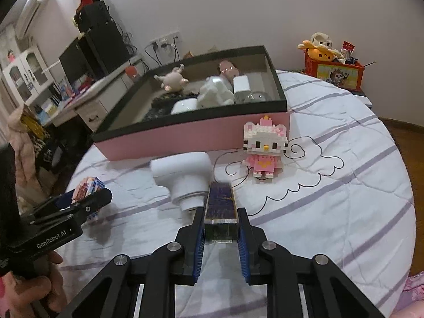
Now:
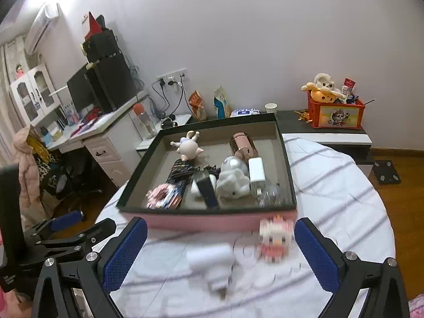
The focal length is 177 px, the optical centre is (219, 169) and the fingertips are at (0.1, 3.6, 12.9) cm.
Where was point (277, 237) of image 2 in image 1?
[266, 141]
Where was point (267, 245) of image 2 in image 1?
[254, 152]
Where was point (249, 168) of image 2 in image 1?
[233, 85]
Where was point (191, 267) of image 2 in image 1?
[157, 181]
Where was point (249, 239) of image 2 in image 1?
[233, 156]
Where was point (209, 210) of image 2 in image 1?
[186, 116]
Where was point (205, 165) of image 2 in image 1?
[189, 93]
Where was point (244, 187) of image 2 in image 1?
[227, 101]
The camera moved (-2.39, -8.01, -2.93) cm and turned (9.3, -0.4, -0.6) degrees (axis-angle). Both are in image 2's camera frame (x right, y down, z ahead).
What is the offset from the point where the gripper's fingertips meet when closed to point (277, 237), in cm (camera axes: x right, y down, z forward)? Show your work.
Match in image 1: (266, 141)
Lens distortion: too large to triangulate
Depth ≈ 18.9 cm
Right of the camera ≈ 6.8 cm
Down from the camera ≈ 8.1 cm
From the fingertips = (right, down, depth) - fingertips = (6.8, 8.1, 18.9) - (0.1, 3.6, 12.9) = (6.7, 4.5, 6.0) cm
Between the fingers? no
